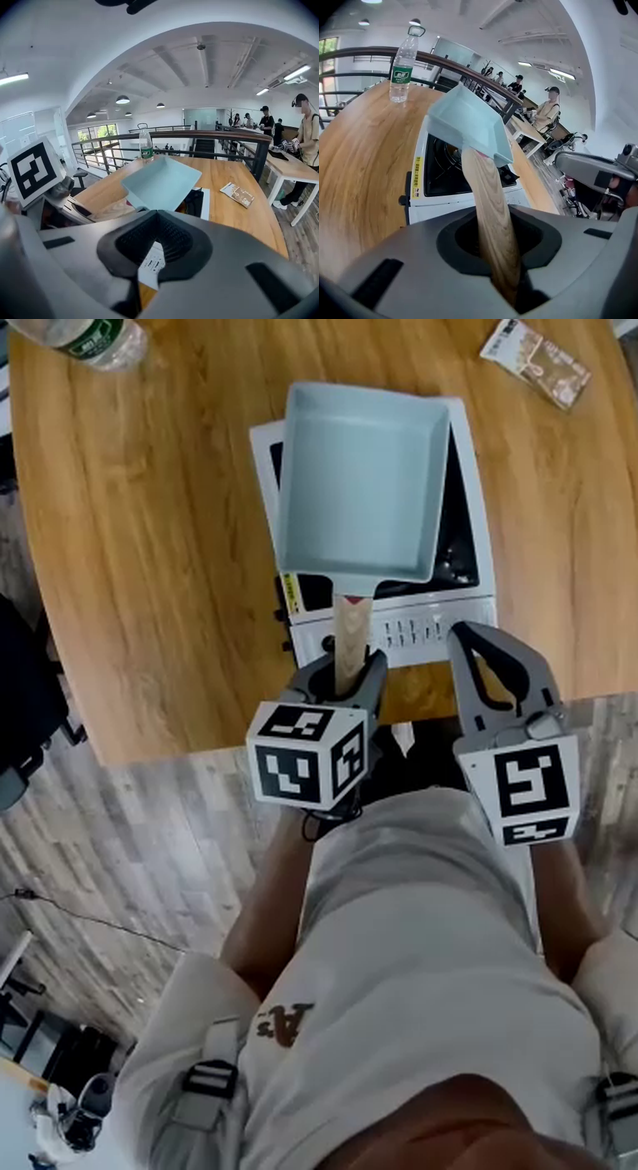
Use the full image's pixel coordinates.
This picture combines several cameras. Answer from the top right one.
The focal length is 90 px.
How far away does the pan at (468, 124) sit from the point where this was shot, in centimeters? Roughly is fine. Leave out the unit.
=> 20
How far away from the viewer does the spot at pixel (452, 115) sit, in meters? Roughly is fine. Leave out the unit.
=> 0.18
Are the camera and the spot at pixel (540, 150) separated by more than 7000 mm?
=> No.
